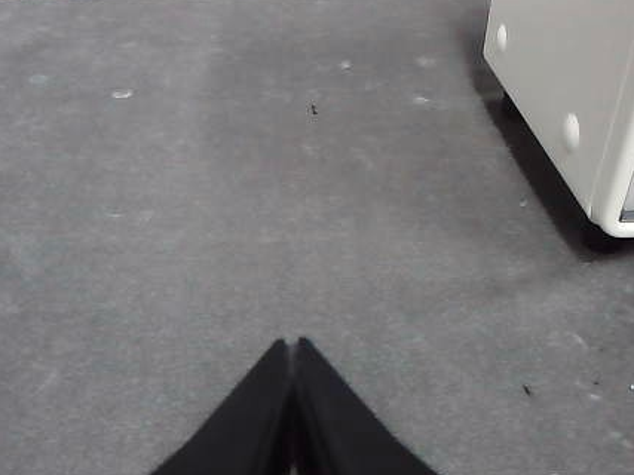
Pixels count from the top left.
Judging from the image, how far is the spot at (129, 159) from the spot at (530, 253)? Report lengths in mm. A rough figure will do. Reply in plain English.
Measured point to point, the spot at (129, 159) and the spot at (530, 253) are 242 millimetres apart.

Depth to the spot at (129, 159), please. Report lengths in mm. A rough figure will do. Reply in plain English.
The distance from the camera to the spot at (129, 159) is 416 millimetres.

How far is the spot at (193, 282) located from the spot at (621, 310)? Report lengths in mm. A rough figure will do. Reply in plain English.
A straight line from the spot at (193, 282) to the spot at (621, 310) would be 195 millimetres long.

